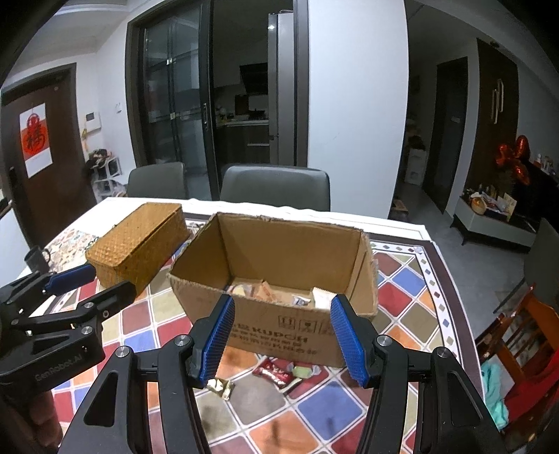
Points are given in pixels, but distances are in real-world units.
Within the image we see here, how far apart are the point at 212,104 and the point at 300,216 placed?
1278 millimetres

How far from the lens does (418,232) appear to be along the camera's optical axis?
0.557 metres

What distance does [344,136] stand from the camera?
1142 mm

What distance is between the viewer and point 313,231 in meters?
0.307

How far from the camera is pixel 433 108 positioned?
2.154 meters

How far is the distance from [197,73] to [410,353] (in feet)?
5.953

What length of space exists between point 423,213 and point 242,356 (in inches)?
102.24

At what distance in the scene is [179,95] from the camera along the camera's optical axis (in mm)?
1267

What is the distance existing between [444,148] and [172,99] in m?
3.171

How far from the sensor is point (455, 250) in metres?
1.593

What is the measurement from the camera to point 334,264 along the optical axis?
0.333 meters

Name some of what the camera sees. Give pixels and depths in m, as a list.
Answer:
- gold packet (220, 386): 0.235 m
- box (276, 335): 0.230 m
- red wrapper (276, 375): 0.246 m
- pale candy (303, 371): 0.259 m

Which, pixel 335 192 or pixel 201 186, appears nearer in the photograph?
pixel 335 192

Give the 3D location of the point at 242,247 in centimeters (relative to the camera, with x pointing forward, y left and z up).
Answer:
(35.5, 6.6, -1.2)

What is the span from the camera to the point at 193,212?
65.8 cm

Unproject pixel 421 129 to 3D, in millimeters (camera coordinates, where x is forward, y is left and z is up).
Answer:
(2624, -2242, 1796)

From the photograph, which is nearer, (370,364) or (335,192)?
(370,364)

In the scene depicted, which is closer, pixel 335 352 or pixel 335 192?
pixel 335 352
